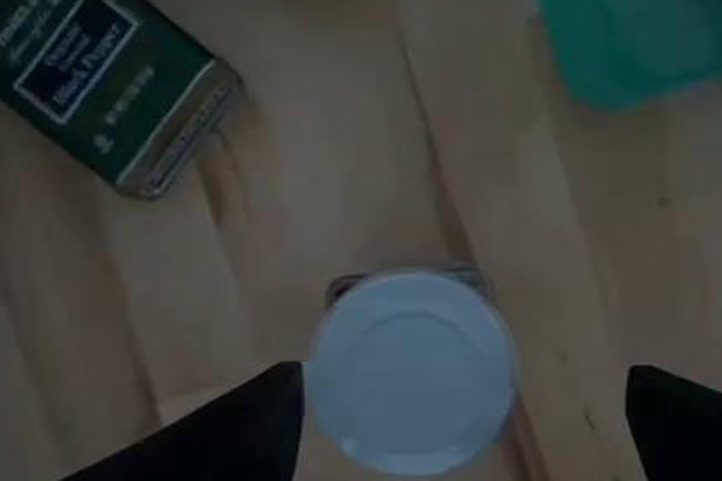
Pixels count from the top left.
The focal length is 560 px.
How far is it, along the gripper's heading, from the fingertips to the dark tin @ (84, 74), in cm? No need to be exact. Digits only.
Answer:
10
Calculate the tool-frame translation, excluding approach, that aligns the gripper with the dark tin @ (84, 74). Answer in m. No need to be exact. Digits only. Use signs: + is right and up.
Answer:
-0.12, 0.06
